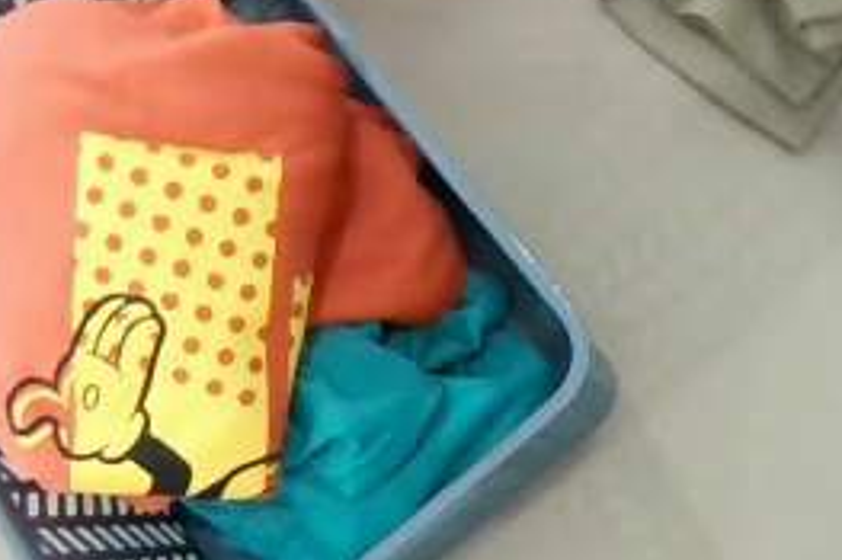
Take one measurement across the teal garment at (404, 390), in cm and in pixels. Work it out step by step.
Physical size ≈ 15.3 cm
Edges: (229, 536), (507, 305)
Size in pixels = √((507 - 229)² + (536 - 305)²) = 361 px
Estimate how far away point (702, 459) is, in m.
0.479
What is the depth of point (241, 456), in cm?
41.3
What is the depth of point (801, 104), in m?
0.490
